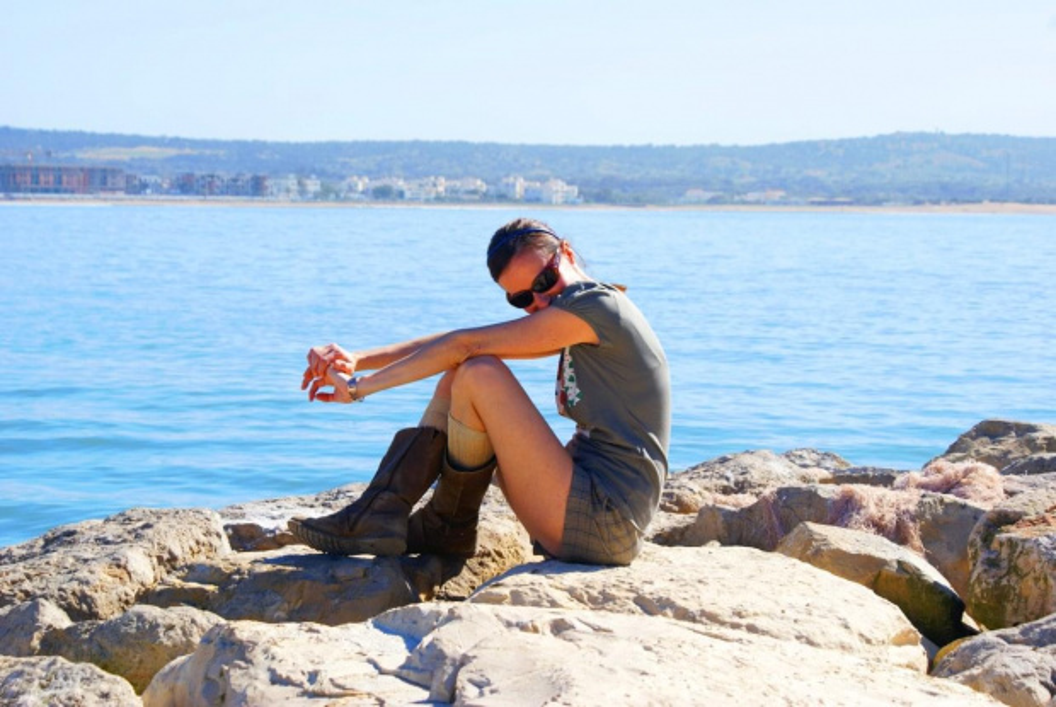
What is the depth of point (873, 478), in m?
6.895
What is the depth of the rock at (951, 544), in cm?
514.1
